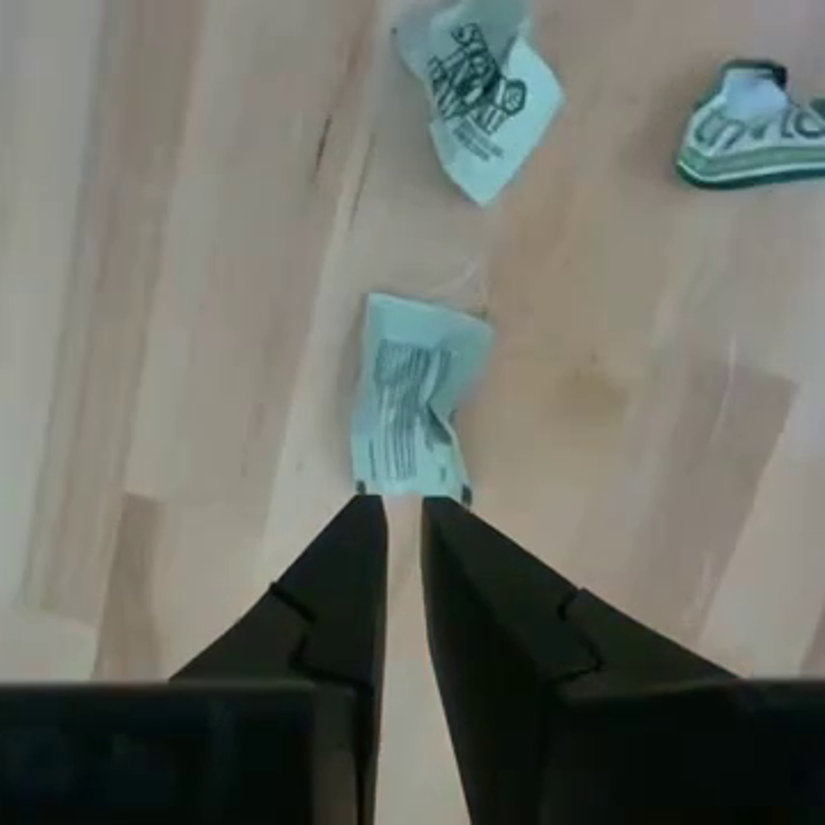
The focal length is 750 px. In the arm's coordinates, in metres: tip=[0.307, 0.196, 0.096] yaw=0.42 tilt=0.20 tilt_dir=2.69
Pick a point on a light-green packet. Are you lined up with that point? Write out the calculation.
Light-green packet: pixel (425, 342)
Going straight down, the gripper lands at: (431, 404)
Offset right in the image ≈ -0.002 m
Offset up in the image ≈ 0.016 m
Image right, in the arm's axes = (cos(yaw), sin(yaw)) = (cos(0.42), sin(0.42)) = (0.913, 0.408)
Image up, in the arm's axes = (-sin(yaw), cos(yaw)) = (-0.408, 0.913)
Move = offset right * image right + offset up * image up = -0.002 * (0.913, 0.408) + 0.016 * (-0.408, 0.913) = (-0.008, 0.014) m
Goal = tip + move = (0.307, 0.196) + (-0.008, 0.014) = (0.299, 0.210) m
Distance to move = sqrt((-0.008)^2 + 0.014^2) = 0.016 m
Lined up (within 0.02 m)? 0.016 < 0.02, so yes
